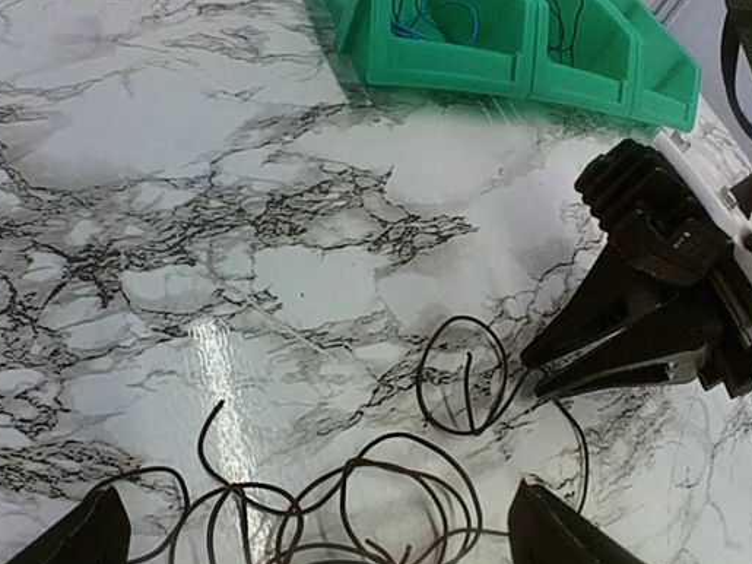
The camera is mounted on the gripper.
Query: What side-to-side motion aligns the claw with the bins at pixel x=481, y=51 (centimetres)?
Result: 10.4 to the right
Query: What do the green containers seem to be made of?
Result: Molded plastic
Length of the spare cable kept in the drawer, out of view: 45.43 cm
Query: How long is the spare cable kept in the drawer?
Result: The spare cable in the drawer is 45.43 cm long.
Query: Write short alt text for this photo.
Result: A black robot gripper holds a thin dark cable above a work surface, with more loose cables nearby and open containers at the back.
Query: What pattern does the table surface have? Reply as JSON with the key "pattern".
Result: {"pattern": "marble veining"}
